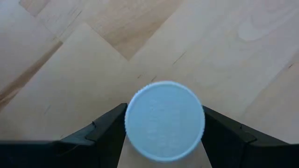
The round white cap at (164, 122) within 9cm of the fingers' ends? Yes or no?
Yes
